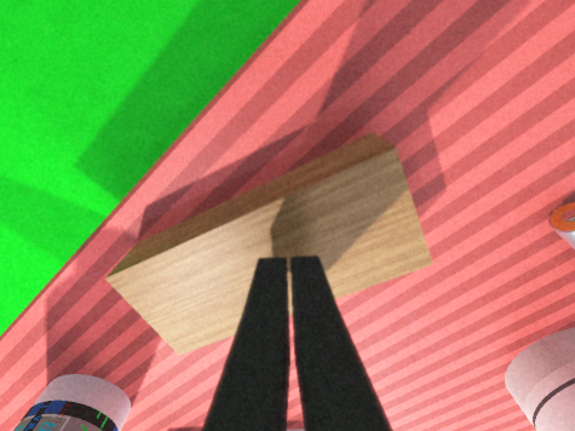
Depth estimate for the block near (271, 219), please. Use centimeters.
Approximately 9 centimeters.
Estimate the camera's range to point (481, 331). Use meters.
Around 0.15 meters.
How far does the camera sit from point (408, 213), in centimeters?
Point (408, 213) sits about 9 centimeters away.
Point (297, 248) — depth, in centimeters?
It's roughly 10 centimeters from the lens.
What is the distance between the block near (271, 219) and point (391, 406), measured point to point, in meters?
Somewhere around 0.16 meters.
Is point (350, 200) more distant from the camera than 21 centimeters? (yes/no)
No
